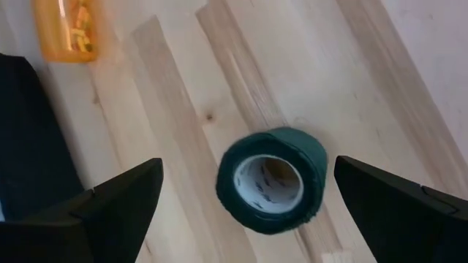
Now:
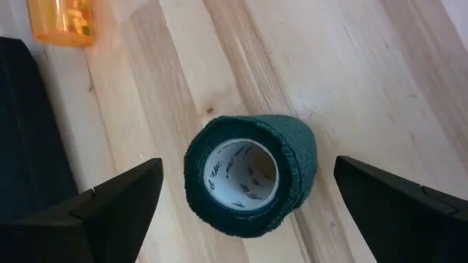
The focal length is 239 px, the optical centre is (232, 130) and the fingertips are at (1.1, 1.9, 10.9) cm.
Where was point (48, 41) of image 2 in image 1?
[53, 59]
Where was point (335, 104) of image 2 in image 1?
[317, 109]
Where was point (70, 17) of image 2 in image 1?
[74, 36]
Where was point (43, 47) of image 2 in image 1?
[45, 62]
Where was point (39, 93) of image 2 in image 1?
[45, 106]
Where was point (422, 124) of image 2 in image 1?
[385, 122]
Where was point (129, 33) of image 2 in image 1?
[131, 49]
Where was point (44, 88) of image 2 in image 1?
[47, 100]
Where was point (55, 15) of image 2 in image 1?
[61, 36]
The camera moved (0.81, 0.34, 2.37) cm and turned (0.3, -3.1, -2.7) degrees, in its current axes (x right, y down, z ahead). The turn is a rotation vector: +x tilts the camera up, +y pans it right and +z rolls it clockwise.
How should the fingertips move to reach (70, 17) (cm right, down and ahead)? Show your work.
In image 1: (74, 36)
Lens distortion: small
Without the rotation = (74, 36) rotated by (-0.3, 3.1, 2.7) degrees = (97, 34)
Shift in x = 97 - 70 = 27 px
Pixels from centre = 97 - 232 = -135 px
Depth = (focal length * move right - pixels from centre * move ahead) / shift = (239 * 0.81 - (-135) * 2.37) / 27 = (193.59 - (-319.95)) / 27 = 513.54 / 27 = 19.0 cm
Right of the camera ~ -13.1 cm
Down from the camera ~ -9.1 cm
From the fingertips = (right, down, depth) - fingertips = (-13.1, -9.1, 19.0) - (1.1, 1.9, 10.9) = (-14.2, -11.0, 8.1) cm
Is that point where the fingertips would close? no
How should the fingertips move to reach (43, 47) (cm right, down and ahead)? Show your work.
In image 1: (45, 62)
Lens distortion: small
Without the rotation = (45, 62) rotated by (-0.3, 3.1, 2.7) degrees = (68, 58)
Shift in x = 68 - 43 = 25 px
Pixels from centre = 68 - 232 = -164 px
Depth = (focal length * move right - pixels from centre * move ahead) / shift = (239 * 0.81 - (-164) * 2.37) / 25 = (193.59 - (-388.68)) / 25 = 582.27 / 25 = 23.3 cm
Right of the camera ~ -18.8 cm
Down from the camera ~ -8.3 cm
From the fingertips = (right, down, depth) - fingertips = (-18.8, -8.3, 23.3) - (1.1, 1.9, 10.9) = (-19.9, -10.2, 12.4) cm
Is that point where the fingertips would close? no
